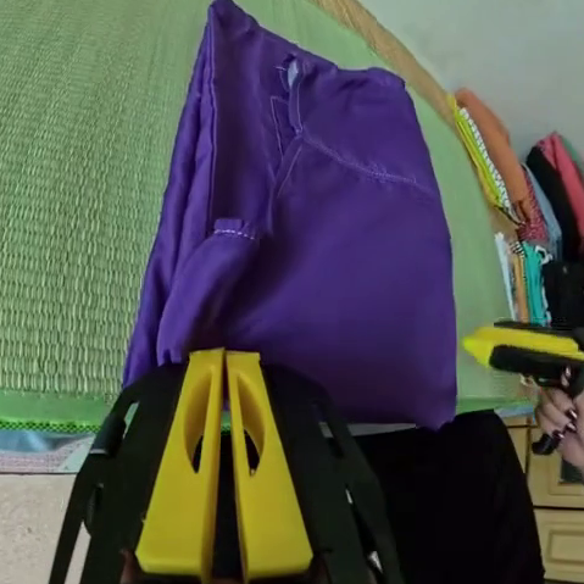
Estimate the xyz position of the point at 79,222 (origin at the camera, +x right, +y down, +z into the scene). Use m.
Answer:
(-0.109, -0.042, 0.159)

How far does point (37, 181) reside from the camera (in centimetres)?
14.8

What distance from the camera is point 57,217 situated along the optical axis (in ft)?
0.495

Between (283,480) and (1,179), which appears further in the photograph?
(1,179)

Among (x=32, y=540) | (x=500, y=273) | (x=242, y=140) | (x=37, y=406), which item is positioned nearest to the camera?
(x=37, y=406)

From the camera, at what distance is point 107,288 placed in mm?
157

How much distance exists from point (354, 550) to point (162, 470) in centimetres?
4.7

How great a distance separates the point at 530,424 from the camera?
1.280 m

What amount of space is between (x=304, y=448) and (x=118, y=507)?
0.048 m

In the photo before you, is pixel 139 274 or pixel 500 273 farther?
pixel 500 273

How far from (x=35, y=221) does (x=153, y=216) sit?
2.66 inches

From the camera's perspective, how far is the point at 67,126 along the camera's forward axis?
0.171 metres

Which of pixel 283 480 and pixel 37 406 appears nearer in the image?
pixel 283 480

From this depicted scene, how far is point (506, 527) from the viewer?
1.045 ft

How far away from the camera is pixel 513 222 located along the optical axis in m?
1.060

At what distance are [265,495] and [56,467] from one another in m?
0.637

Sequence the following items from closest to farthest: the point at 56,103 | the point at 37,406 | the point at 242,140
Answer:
the point at 37,406
the point at 56,103
the point at 242,140

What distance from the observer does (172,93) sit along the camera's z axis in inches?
9.37

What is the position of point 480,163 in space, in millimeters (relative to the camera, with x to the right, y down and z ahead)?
(553, -386, 915)

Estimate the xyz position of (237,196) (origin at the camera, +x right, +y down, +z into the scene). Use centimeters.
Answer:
(-3.3, -6.1, 21.4)

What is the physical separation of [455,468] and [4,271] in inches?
18.88

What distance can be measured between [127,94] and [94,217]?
0.112m

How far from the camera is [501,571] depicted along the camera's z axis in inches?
10.41
